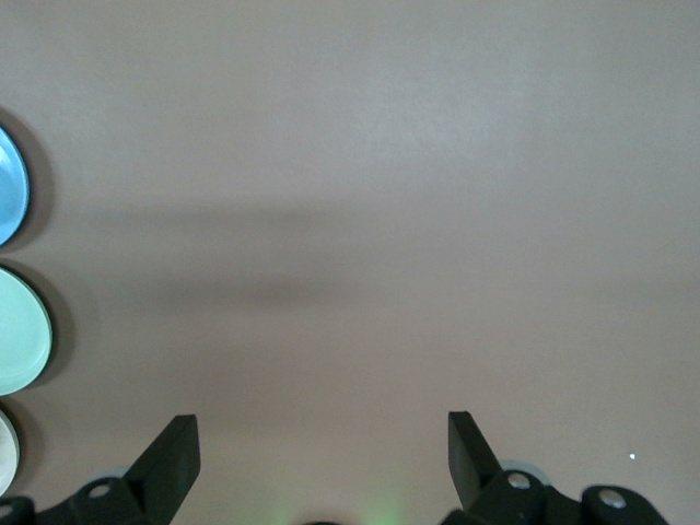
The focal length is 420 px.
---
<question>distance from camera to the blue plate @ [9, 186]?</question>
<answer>53.1 centimeters</answer>
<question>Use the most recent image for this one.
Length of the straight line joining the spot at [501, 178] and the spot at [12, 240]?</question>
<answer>65.0 centimeters</answer>
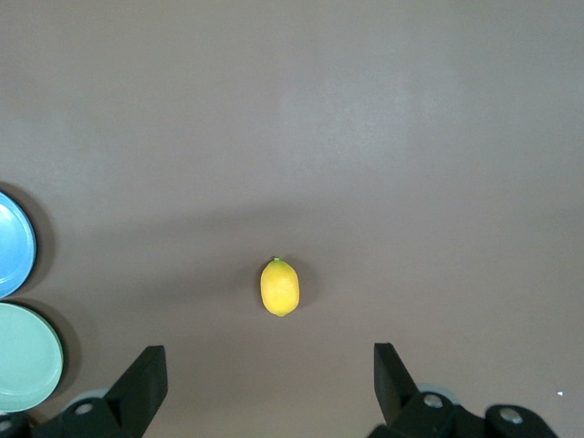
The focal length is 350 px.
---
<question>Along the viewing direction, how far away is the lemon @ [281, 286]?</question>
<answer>53.2 centimeters</answer>
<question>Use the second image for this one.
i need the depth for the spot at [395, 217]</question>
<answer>57.2 centimeters</answer>
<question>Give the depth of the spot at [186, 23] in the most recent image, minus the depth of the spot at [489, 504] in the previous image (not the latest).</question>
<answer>43.7 centimeters</answer>
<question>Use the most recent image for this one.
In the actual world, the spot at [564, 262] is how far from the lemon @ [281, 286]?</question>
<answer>47.0 centimeters</answer>
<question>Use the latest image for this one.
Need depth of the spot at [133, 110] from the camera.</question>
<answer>55.2 centimeters</answer>
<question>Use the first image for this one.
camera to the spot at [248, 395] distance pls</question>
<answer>61.6 centimeters</answer>
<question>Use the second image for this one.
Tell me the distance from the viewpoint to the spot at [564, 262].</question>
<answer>57.9 centimeters</answer>
